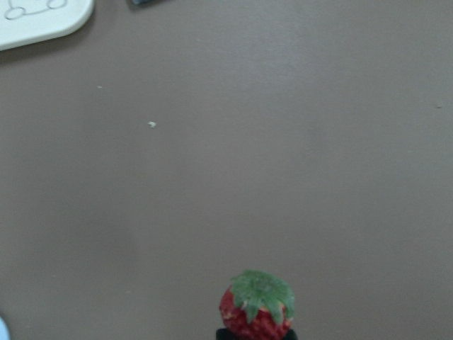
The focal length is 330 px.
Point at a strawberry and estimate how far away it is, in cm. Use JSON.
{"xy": [257, 304], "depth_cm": 12.9}
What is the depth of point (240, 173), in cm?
25.5
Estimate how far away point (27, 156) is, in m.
0.27
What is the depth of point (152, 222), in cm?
25.2
